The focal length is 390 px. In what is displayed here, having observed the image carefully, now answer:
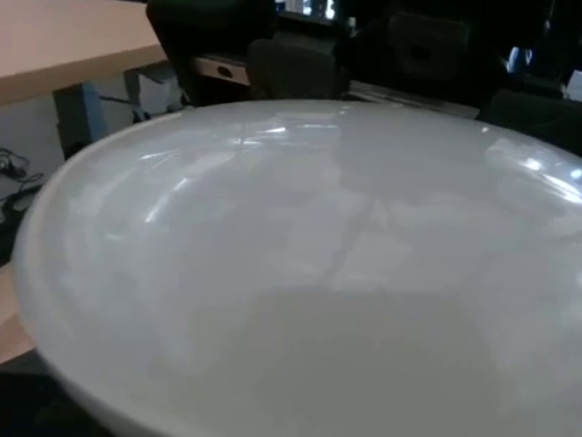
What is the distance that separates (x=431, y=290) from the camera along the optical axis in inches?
2.75

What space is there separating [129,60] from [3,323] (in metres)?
0.37

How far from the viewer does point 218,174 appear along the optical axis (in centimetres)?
9.2

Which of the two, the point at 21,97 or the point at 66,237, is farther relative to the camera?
the point at 21,97

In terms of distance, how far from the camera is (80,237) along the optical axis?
0.07m

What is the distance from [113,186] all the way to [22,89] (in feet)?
1.33

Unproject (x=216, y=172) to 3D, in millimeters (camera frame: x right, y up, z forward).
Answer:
(-17, 11, 92)

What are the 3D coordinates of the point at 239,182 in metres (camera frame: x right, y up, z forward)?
(-0.012, 0.008, 0.090)

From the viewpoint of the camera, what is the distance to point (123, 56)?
50.7 cm

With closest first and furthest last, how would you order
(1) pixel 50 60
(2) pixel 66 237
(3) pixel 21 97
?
(2) pixel 66 237
(3) pixel 21 97
(1) pixel 50 60

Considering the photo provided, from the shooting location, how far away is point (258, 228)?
8.0 cm

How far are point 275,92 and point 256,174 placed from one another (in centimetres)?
6.5

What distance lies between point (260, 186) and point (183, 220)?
0.75 inches

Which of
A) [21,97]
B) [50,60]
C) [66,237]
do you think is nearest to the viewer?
[66,237]

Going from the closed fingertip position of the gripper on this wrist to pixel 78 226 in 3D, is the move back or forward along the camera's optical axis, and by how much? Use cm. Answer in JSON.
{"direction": "back", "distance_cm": 3.4}

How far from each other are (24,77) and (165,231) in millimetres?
428

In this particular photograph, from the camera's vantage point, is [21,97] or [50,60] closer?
[21,97]

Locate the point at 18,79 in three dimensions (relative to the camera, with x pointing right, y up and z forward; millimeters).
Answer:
(-273, 139, 388)

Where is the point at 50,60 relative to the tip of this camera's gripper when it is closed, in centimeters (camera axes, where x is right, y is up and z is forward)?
(-28.4, 20.1, 33.4)

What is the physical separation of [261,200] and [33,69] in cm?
44.1

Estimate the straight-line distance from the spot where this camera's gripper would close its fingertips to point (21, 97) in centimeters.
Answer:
41.8

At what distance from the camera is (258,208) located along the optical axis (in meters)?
0.09

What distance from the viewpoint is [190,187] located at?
0.09 m

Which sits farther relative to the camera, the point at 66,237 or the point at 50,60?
the point at 50,60

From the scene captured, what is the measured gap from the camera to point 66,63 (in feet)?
1.44

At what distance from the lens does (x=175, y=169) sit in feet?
0.30
